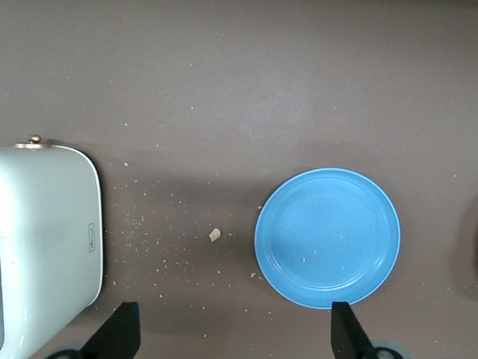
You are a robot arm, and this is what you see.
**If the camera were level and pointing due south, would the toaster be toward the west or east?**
east

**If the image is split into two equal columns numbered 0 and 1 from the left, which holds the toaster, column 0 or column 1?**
column 0

